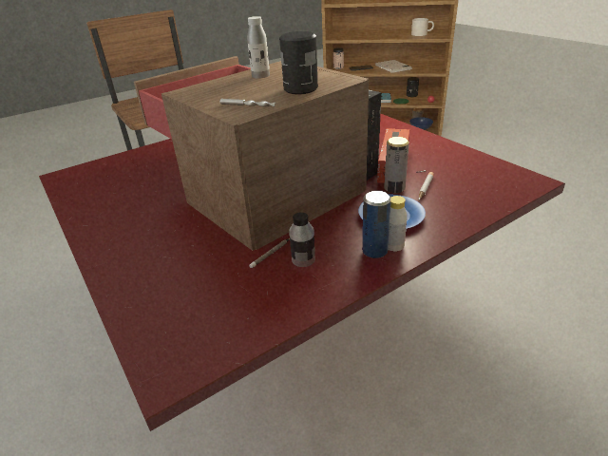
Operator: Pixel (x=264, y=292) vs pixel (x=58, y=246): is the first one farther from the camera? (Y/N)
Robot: N.
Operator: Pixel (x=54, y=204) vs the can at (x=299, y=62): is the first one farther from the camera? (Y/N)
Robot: Y.
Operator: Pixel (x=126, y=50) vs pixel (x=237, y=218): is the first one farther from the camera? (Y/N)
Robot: Y.
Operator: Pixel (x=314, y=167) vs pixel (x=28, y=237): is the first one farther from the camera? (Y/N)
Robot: N.
